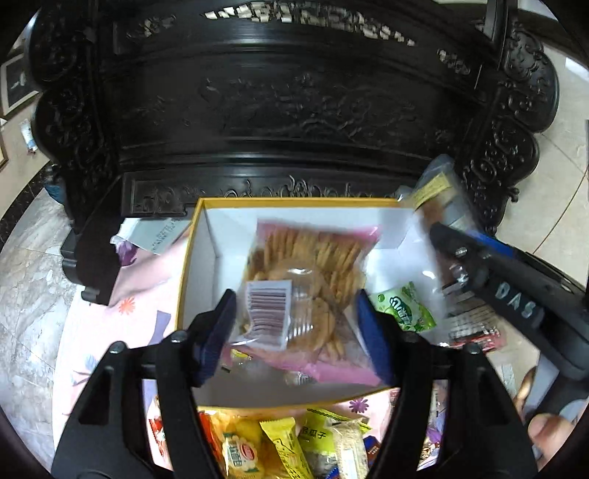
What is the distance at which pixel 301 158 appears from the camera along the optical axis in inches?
13.09

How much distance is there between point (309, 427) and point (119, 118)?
485 millimetres

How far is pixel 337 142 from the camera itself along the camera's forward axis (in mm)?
317

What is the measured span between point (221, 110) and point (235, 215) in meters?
0.15

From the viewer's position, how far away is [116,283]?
0.28 metres

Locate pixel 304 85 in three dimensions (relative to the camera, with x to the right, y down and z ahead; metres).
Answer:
(0.014, -0.195, 0.250)

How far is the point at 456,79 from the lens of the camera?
0.726ft

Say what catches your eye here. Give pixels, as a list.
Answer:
- pink-edged cracker bag [306,284]

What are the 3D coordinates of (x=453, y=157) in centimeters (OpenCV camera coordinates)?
(30.7, -14.7, 33.8)

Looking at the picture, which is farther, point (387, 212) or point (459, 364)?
point (387, 212)

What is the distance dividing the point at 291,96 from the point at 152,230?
32.9 centimetres

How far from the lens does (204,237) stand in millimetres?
272

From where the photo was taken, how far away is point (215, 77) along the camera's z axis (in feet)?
0.75

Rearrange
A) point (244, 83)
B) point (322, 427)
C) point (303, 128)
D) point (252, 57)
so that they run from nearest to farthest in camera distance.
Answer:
point (322, 427) < point (252, 57) < point (244, 83) < point (303, 128)

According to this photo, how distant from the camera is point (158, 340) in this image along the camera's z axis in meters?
0.24

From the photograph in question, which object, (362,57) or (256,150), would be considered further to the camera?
(256,150)

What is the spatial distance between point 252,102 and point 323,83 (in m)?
0.10

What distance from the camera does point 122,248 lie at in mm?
328
